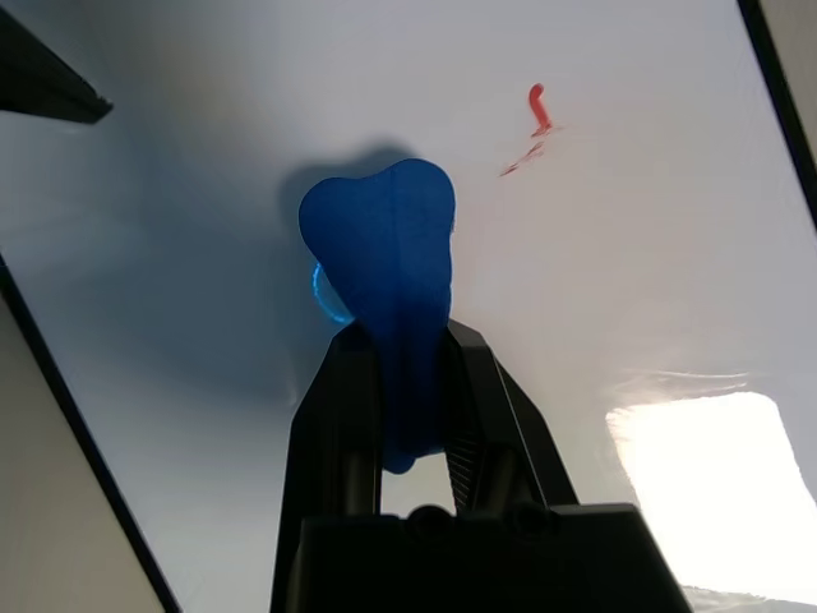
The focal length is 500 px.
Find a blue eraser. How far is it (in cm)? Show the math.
Pixel: (389, 249)
Opposite edges: (370, 177), (428, 453)
Apparent size = sqrt((428 - 370)^2 + (453 - 177)^2) = 282 px
True size: about 7.2 cm
Depth = focal length * true size / apparent size = 500 * 7.2 / 282 = 12.8 cm
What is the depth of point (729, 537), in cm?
17.5
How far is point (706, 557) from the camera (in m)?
0.18
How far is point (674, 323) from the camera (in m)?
0.15
